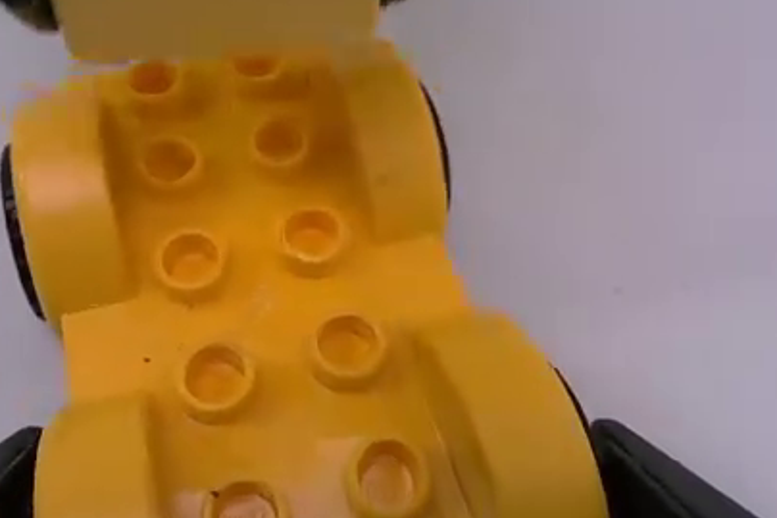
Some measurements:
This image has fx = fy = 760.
Prompt: If the round studs were slid sideways to the nearer side edge of the photo, which edge would it reach, left or right?
Response: Left

Prompt: Is the round studs less or more of a hazard to an arm working on the left side of the view than to one on the right?
Response: More

